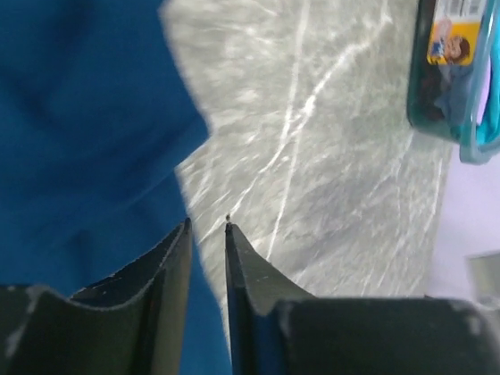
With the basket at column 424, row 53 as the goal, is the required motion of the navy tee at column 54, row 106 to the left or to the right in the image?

Right.

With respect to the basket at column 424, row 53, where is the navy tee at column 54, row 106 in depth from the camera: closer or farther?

Closer.

